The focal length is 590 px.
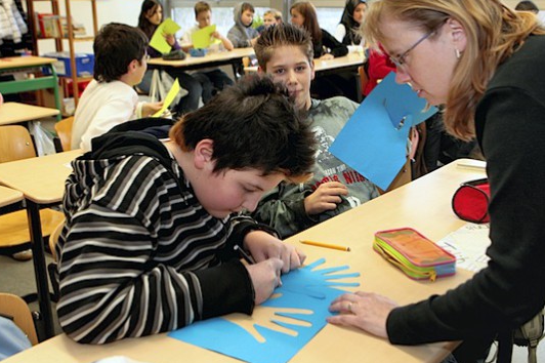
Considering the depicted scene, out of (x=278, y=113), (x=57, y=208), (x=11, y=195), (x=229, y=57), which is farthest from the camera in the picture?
(x=229, y=57)

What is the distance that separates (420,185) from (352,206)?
244mm

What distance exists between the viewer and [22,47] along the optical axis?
6517mm

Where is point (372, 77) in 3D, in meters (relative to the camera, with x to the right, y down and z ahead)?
(0.71, -0.74, 4.21)

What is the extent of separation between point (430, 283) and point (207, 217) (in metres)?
0.49

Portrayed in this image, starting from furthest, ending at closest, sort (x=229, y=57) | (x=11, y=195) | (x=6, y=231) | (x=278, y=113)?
(x=229, y=57)
(x=6, y=231)
(x=11, y=195)
(x=278, y=113)

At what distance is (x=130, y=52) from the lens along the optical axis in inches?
115

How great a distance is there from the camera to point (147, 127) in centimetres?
136

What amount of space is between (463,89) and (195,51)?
216 inches

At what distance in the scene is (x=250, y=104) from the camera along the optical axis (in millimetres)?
1140

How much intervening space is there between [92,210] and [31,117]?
7.91ft

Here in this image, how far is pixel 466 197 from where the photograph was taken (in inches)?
64.1

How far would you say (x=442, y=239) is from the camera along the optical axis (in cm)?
149

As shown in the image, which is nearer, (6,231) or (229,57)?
(6,231)

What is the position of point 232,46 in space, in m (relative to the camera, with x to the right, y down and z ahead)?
(-0.46, -1.52, 6.65)

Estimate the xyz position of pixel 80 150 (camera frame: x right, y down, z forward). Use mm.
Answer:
(-899, -146, 2770)

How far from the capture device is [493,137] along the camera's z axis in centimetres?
81

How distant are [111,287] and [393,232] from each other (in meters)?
0.74

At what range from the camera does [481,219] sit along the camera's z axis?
1606 millimetres

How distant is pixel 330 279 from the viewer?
49.8 inches

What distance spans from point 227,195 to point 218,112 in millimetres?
163

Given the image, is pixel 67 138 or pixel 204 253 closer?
pixel 204 253

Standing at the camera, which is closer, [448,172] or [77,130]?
[448,172]
